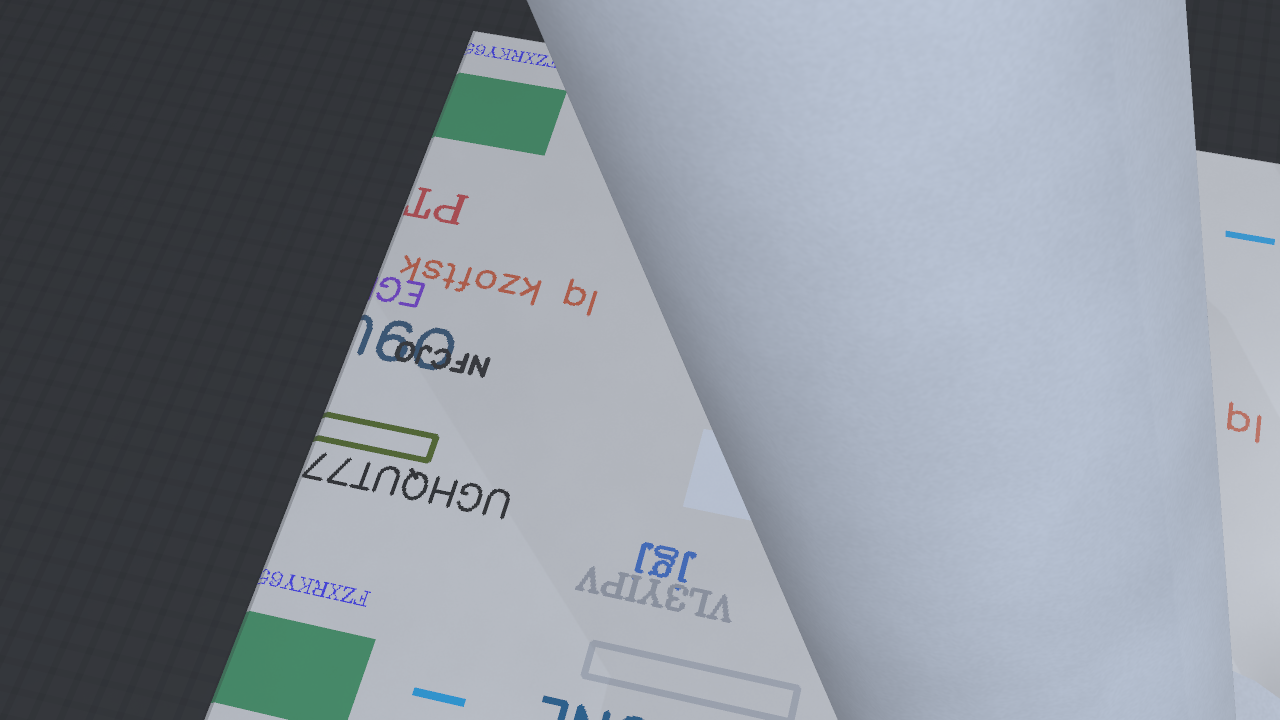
Please tell me the depth of the spot at pixel (747,404) as seen from the camera. Roughly is fine.
Estimated at 9 in.

Estimate the camera's range to the spot at pixel (1162,104). Roughly is fine.
Roughly 8 in.

Depth of the spot at pixel (209,517) from the viewer? Roughly is fine.
Maybe 65 in.

How far away does the spot at pixel (872,310) sit from the point where this was shot? Roughly is fine.
Somewhere near 8 in.

Depth reading at the spot at pixel (245,340)? Roughly is fine.
The depth is 69 in.

Find the distance between the spot at pixel (34,131) and the camera. Roughly is fine.
I'd say 75 in.

Straight-line distance, the spot at pixel (34,131) to the spot at pixel (872,310)? Roughly is fine.
Around 73 in.

